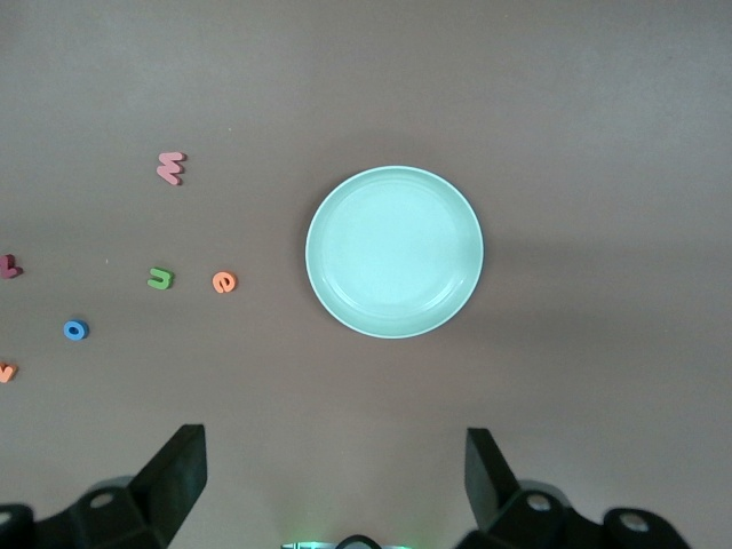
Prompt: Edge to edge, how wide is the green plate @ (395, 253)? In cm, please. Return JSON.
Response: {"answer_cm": 19.8}

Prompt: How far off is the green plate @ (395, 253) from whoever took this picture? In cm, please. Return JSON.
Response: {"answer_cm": 51.6}

